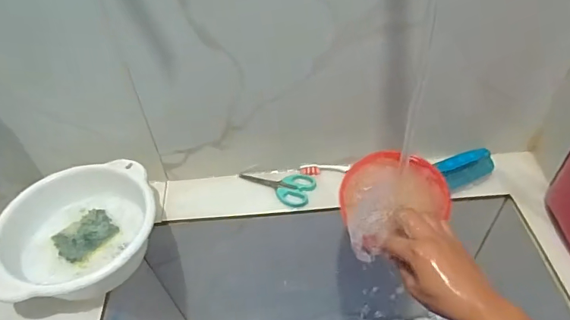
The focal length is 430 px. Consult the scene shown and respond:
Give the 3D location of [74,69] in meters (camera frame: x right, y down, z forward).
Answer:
(-0.276, -0.117, 0.571)

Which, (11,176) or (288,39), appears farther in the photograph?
(11,176)

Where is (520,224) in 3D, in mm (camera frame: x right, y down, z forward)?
(342, 94, 626)

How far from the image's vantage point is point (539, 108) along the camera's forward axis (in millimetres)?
657

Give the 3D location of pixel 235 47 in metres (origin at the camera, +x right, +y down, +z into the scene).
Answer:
(-0.063, -0.143, 0.561)

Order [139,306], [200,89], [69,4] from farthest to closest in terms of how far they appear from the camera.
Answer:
[139,306] > [200,89] > [69,4]

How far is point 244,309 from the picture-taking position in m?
0.868

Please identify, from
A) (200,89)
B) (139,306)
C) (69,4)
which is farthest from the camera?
(139,306)

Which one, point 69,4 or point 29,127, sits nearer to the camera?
point 69,4

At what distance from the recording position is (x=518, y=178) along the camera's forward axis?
0.674m

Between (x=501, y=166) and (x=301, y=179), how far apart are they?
32.2 centimetres

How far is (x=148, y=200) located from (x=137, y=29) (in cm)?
21.7

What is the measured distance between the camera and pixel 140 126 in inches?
24.98

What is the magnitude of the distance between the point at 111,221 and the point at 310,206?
28.9 cm

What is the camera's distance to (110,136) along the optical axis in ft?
2.101

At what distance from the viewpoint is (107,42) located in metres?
0.546

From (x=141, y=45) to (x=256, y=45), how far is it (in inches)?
5.69

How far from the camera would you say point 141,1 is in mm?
513

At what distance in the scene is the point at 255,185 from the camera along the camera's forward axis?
2.310 feet

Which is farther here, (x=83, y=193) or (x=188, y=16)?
(x=83, y=193)

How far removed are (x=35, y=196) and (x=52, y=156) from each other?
0.260 ft

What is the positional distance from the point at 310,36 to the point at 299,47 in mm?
20

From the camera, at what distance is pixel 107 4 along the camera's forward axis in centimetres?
51.6
